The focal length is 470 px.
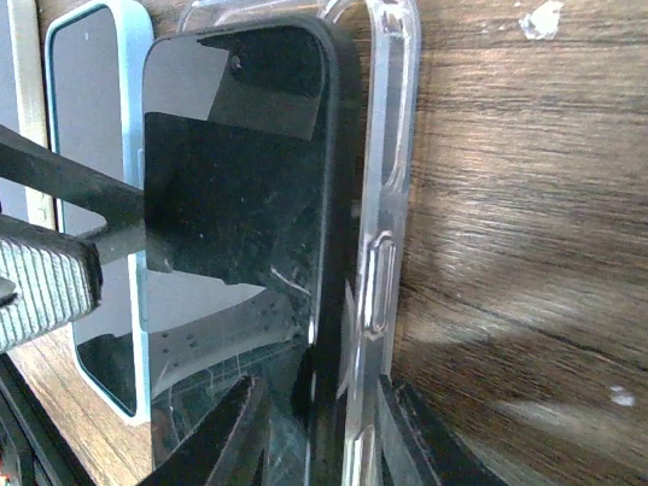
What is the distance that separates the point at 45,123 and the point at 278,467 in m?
0.22

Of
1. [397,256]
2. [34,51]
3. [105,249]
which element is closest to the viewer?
[397,256]

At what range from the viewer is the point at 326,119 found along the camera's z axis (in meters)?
0.08

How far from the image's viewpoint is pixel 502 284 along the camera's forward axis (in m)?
0.08

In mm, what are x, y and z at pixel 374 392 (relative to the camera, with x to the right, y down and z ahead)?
(10, 30, 94)

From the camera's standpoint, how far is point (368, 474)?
0.10 meters

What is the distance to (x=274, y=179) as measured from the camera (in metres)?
0.09

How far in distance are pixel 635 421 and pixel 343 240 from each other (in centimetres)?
5.3

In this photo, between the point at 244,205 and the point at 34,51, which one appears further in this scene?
the point at 34,51

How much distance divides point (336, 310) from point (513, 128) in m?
0.04

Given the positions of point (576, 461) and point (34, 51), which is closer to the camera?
point (576, 461)

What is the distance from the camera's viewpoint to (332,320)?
0.09 metres

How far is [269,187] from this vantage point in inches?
3.68

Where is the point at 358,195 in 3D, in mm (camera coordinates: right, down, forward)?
(7, -9, 89)

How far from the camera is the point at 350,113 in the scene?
8.1 cm

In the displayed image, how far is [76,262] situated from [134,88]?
74 mm

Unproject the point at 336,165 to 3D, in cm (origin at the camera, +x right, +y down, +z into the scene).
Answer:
(0.2, -1.3, 8.2)

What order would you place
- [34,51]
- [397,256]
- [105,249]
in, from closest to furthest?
[397,256]
[105,249]
[34,51]

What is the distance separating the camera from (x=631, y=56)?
6.4 cm

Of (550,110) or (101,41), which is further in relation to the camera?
(101,41)

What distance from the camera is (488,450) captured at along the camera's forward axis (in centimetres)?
8.8
